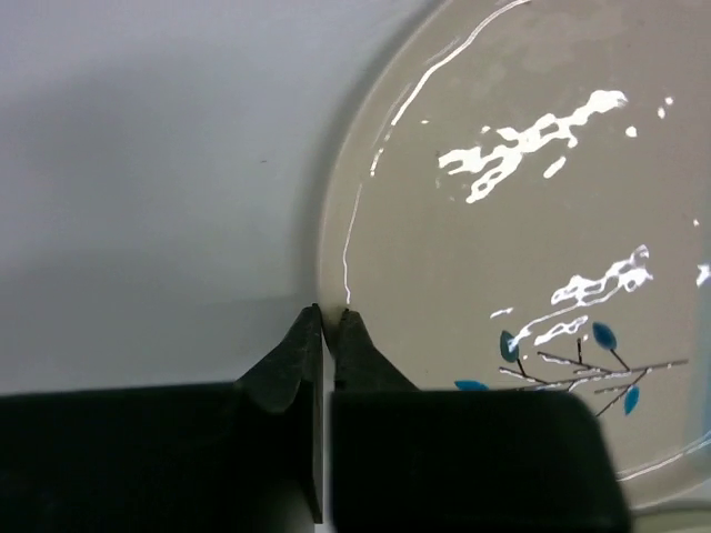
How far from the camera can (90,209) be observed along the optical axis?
13.8 centimetres

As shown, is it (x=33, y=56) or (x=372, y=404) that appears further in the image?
(x=33, y=56)

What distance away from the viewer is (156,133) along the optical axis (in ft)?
0.440

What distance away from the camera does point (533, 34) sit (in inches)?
5.17

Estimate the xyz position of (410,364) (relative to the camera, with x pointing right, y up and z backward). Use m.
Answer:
(0.018, -0.035, -0.156)

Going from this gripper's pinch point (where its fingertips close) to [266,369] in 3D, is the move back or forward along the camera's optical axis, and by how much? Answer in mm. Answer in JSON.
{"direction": "back", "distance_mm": 56}

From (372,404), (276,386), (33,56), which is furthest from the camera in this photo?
(33,56)

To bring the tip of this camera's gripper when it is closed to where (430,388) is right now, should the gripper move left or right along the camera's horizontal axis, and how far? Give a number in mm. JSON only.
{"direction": "right", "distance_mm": 33}

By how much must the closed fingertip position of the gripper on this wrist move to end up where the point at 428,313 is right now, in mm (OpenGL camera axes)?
(30, 2, -2)

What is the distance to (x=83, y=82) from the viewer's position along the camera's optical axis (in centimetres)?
12.9

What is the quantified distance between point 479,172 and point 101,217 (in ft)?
0.401

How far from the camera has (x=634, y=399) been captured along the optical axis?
16.9 centimetres

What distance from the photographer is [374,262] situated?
0.480 ft

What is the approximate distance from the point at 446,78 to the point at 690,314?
12.6cm

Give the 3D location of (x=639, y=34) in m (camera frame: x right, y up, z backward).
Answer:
(0.087, 0.072, -0.134)

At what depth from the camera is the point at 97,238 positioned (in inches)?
5.52

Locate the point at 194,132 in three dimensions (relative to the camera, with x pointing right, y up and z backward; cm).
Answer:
(-5.1, 4.2, -13.5)

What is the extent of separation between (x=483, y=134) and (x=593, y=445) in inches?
4.76

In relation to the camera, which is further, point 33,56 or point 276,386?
point 33,56

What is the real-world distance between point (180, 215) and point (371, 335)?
0.248ft

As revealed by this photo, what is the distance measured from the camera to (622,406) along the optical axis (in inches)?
6.66

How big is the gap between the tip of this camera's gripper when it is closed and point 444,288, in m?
0.038

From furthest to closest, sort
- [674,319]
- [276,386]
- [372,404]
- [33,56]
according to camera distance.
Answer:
[674,319], [33,56], [276,386], [372,404]

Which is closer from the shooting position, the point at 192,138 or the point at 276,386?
the point at 276,386

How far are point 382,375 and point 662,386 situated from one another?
0.464 feet

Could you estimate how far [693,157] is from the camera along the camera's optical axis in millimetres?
145

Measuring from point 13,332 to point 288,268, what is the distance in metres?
0.095
